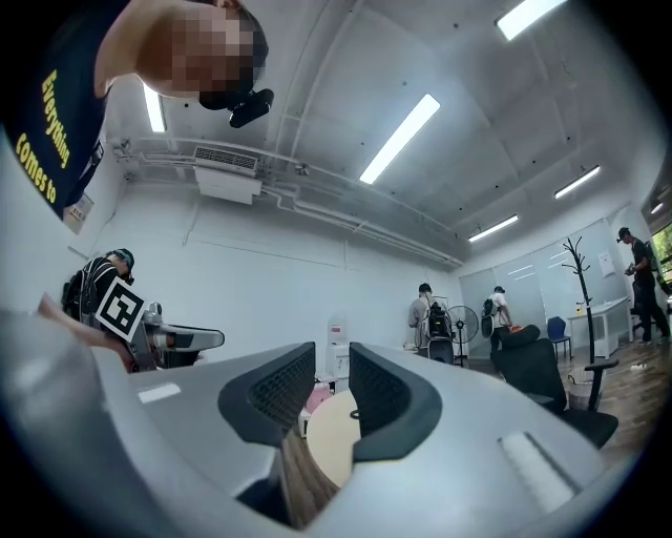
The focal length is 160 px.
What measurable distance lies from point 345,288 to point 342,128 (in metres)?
2.52

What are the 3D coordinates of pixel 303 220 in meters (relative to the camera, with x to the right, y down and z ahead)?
(-0.575, -0.829, 2.769)

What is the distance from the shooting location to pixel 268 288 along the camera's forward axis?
2.15 m

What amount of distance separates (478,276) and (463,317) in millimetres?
1258

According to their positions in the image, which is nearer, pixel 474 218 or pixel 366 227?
pixel 366 227

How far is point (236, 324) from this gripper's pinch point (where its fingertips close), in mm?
2275

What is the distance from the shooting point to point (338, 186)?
8.882 ft

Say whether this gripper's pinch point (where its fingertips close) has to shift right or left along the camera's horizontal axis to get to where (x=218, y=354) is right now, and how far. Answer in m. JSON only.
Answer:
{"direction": "left", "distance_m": 1.492}

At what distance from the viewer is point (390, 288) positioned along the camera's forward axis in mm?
3108

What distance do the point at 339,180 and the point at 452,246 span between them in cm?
409.6

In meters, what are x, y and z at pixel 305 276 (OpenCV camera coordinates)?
(-0.481, 0.170, 2.441)

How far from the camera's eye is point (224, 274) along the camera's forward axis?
1.94 metres

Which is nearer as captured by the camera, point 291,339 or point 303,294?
point 291,339

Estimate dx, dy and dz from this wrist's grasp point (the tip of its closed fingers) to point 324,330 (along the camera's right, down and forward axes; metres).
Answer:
(-0.158, 0.927, 2.197)

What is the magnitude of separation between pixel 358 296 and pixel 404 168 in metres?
2.51

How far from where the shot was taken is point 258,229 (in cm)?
235.6

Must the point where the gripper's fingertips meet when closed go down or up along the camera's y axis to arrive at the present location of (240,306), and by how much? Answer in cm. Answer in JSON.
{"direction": "down", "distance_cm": 49.2}

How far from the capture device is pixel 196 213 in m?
1.97

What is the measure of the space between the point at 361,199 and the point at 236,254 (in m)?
2.28

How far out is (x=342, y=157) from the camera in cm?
233.5

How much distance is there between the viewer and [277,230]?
2489mm

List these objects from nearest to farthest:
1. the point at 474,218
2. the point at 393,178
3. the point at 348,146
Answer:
1. the point at 348,146
2. the point at 393,178
3. the point at 474,218

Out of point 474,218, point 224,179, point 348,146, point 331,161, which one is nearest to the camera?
point 224,179

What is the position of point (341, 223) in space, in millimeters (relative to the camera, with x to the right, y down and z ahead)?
(97, -700, 2540)

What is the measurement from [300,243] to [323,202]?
36.47 inches

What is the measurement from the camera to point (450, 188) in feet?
9.10
